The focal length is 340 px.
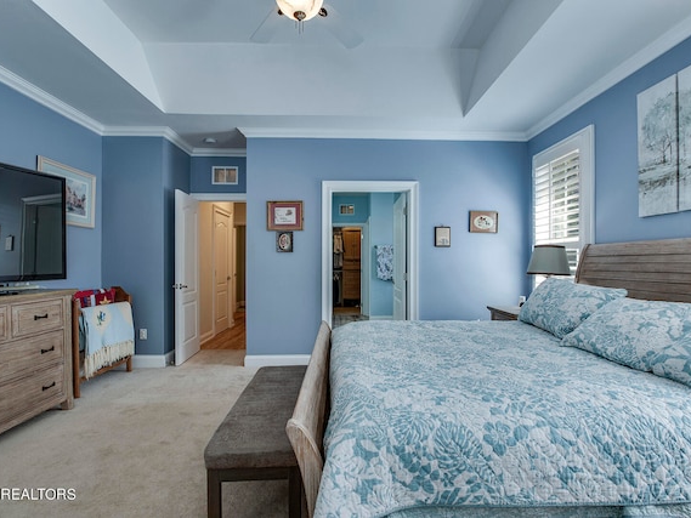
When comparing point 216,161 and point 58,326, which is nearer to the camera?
point 58,326

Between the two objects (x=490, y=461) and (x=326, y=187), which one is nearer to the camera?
(x=490, y=461)

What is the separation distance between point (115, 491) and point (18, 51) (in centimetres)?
294

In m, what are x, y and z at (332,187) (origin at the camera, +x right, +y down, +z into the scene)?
(-0.14, -0.80, 3.76)

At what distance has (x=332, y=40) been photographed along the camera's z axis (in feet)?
9.88

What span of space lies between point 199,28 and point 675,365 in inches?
148

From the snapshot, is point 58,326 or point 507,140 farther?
point 507,140

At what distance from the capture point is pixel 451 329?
2249 mm

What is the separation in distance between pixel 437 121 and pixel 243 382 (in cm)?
327

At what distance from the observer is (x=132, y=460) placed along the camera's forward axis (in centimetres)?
202

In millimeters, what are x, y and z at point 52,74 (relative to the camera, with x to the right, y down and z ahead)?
(-2300, -1453, 2697)

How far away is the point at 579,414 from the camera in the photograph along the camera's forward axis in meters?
1.02

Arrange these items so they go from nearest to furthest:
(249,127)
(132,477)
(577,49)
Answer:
(132,477), (577,49), (249,127)

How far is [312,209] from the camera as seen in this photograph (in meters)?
3.76

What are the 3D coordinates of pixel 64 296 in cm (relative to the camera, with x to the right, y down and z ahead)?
(-220, 30, 269)

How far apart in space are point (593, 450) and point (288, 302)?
311 cm

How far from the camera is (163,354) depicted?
379cm

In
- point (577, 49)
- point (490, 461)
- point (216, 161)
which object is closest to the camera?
point (490, 461)

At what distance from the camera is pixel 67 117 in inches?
130

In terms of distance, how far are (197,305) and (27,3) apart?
319cm

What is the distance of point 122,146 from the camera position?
378 centimetres

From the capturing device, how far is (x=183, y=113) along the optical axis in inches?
130

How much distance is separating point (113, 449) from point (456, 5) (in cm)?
389
